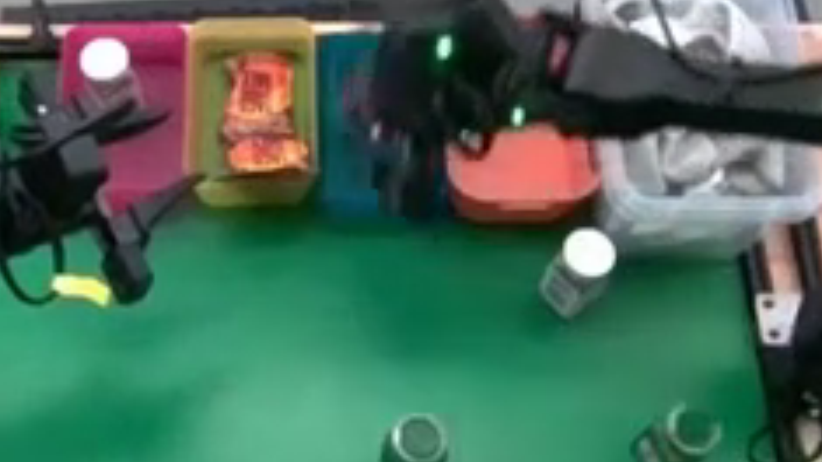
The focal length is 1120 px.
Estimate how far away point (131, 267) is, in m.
0.770
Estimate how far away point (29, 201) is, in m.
0.770
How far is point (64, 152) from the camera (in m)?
0.729
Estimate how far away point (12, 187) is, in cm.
77.0
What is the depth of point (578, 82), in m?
0.761
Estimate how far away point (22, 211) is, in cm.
76.5
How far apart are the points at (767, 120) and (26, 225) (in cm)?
49.6
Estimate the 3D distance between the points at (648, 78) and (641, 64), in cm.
1.3
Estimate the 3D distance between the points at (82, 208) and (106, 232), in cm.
3.4
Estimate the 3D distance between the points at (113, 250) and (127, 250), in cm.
1.0
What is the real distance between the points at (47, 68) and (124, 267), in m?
0.157
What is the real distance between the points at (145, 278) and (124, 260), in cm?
1.9
